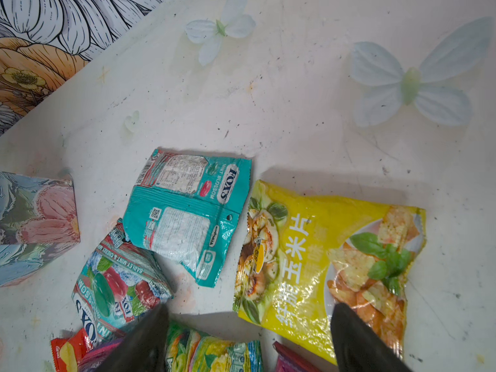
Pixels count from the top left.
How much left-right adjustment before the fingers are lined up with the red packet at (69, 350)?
I'd say 25.4 centimeters to the left.
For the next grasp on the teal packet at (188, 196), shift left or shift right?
Easy: left.
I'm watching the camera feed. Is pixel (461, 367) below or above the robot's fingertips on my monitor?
In the photo, pixel (461, 367) is below the robot's fingertips.
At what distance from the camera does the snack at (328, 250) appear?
About 17.0 centimeters.
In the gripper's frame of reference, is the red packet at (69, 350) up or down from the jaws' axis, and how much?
I'd say 23.5 centimeters down.
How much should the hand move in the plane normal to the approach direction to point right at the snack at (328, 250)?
In the end effector's frame, pointing the fingers straight at the snack at (328, 250) calls for a shift of 6.0 centimeters to the right and 2.8 centimeters down.
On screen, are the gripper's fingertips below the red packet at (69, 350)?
No.
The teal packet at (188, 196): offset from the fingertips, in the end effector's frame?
Move 7.0 centimeters to the left, 2.6 centimeters down and 14.5 centimeters forward.
